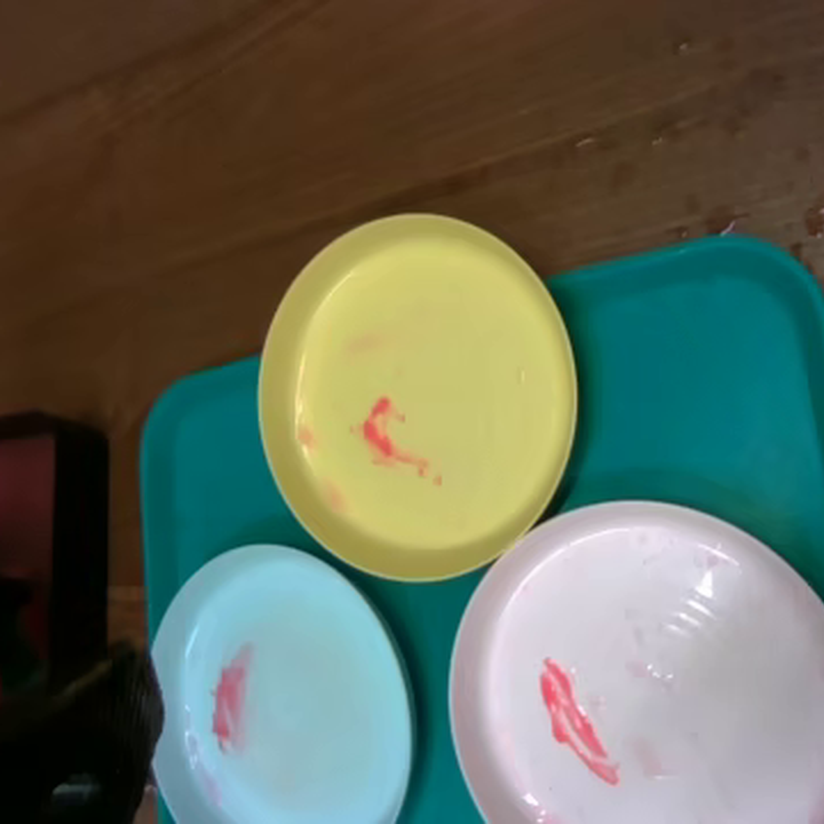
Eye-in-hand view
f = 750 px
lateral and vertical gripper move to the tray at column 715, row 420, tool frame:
right: 9.4 centimetres and down: 7.6 centimetres
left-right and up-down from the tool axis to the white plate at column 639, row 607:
right: 5.9 centimetres and down: 15.4 centimetres
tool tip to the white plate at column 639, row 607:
26.0 centimetres
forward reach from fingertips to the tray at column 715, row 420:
23.9 centimetres
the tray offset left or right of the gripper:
right: 9.4 centimetres
